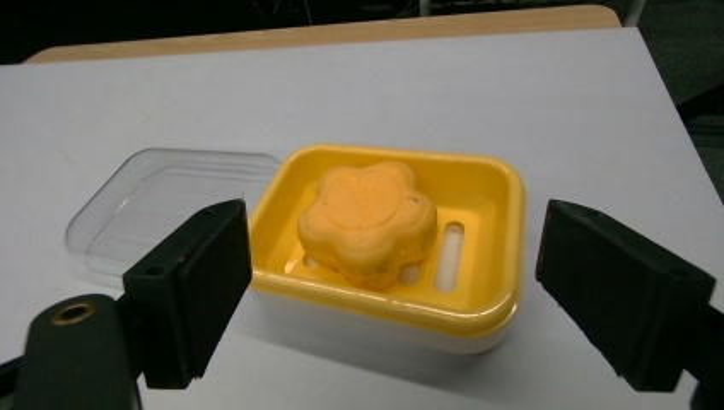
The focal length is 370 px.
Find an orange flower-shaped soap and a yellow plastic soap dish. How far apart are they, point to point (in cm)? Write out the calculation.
Orange flower-shaped soap: at (367, 221), depth ≈ 16.1 cm
Yellow plastic soap dish: at (502, 212), depth ≈ 17.1 cm
Gap across the image ≈ 6.3 cm
Depth gap = 17.1 - 16.1 = 1.0 cm
Straight-line distance = √(gap across the image² + depth gap²) = √(6.3² + 1.0²) = 6.4 cm
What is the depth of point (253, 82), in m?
0.35
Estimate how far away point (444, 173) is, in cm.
19.5
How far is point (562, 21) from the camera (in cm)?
36.4
